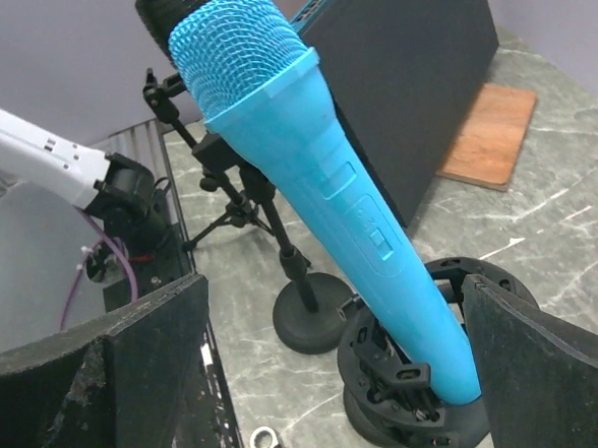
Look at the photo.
### Tell me which of the spot at [342, 198] and the spot at [256, 10] is more distant from the lens.
spot at [342, 198]

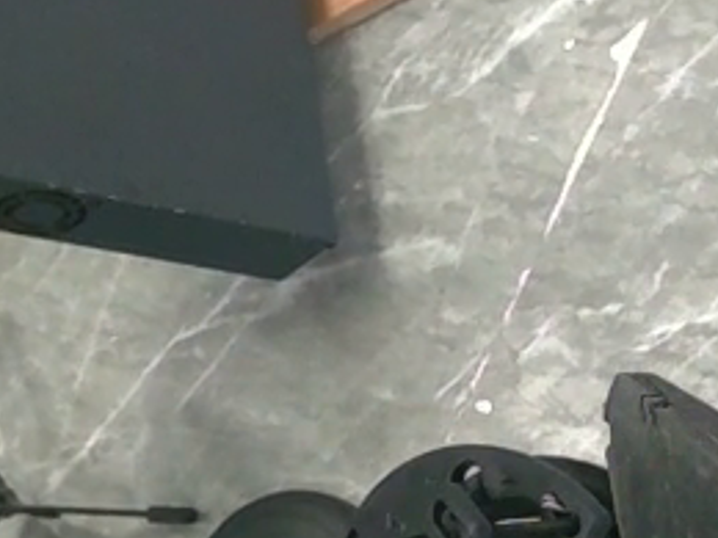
### Tell me which of the spot at [98, 164] and the spot at [117, 384] is more distant from the lens.
spot at [117, 384]

